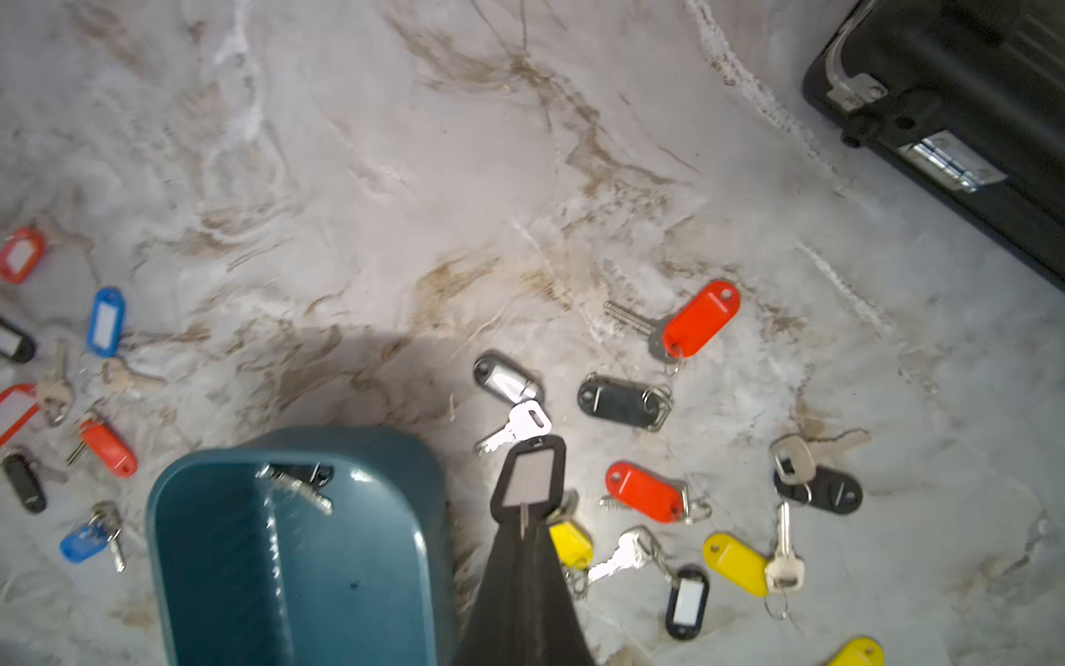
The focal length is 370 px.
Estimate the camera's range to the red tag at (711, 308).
approximately 213 mm
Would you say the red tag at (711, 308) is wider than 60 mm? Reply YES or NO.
NO
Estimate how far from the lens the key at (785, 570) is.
approximately 228 mm
